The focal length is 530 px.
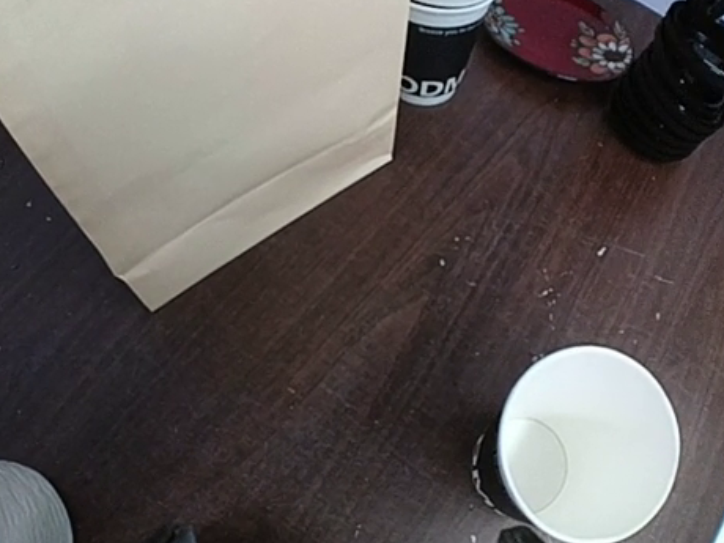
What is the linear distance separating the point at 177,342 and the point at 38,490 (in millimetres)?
133

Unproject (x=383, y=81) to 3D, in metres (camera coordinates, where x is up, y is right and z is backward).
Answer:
(0.117, 0.014, -0.311)

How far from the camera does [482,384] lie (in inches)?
12.77

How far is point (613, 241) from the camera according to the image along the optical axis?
37.3 centimetres

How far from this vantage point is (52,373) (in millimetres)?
315

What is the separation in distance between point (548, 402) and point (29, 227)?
0.394 meters

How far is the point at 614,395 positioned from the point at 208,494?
23.4cm

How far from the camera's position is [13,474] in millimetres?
249

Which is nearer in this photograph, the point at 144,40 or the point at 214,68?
the point at 144,40

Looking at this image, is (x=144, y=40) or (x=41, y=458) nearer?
(x=144, y=40)

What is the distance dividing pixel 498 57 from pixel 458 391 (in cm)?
31.0

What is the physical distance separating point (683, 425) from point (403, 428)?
0.657 ft

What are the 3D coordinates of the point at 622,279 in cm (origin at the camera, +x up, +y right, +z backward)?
(-0.5, 19.3, -36.0)

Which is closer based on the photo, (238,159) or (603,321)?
(238,159)

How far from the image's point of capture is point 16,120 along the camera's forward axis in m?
0.166

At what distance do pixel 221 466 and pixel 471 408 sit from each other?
158 millimetres

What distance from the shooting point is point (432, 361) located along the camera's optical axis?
331 millimetres

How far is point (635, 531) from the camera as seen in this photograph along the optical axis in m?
0.187

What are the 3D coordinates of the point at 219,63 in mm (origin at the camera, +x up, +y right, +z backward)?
(93, -63, -218)

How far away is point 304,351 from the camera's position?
0.330 metres

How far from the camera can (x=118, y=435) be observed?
30.1cm

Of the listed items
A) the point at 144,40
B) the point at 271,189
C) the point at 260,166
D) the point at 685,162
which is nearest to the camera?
the point at 144,40

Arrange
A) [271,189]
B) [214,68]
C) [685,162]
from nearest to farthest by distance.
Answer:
[214,68] < [271,189] < [685,162]
